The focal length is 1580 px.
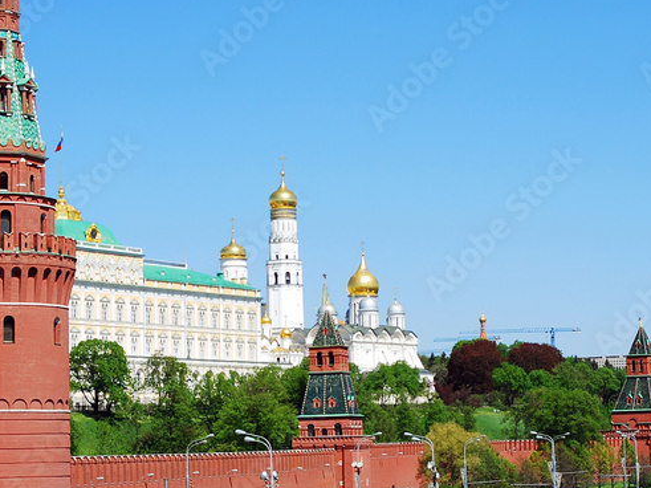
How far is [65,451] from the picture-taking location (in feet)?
205

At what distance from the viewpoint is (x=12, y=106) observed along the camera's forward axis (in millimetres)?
62006

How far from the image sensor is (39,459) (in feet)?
200

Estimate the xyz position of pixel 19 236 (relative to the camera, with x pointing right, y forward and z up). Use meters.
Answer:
(-11.79, 61.13, 0.28)

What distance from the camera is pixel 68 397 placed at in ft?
206

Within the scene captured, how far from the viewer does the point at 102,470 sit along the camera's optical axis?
241 feet

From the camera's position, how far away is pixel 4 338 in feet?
199

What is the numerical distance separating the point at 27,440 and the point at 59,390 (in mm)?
2475

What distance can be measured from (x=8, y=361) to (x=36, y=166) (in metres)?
7.85

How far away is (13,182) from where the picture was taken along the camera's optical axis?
203ft

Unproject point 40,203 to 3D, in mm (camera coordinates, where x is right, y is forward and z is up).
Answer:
(-11218, 62482, 1589)

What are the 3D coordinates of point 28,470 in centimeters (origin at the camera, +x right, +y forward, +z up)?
(-1135, 6060, -865)

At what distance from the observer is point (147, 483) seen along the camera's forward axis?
253ft

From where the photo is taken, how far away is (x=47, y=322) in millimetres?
61740
